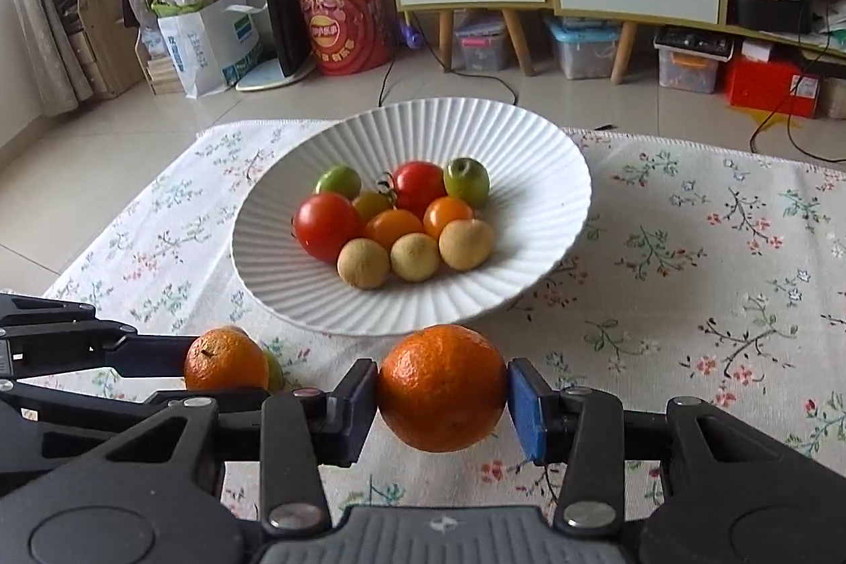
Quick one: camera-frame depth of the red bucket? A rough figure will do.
1231 mm
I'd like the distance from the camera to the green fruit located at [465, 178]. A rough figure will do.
276 mm
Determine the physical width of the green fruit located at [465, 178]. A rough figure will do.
28 mm
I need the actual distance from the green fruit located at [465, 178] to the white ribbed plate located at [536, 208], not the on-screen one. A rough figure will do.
43 mm
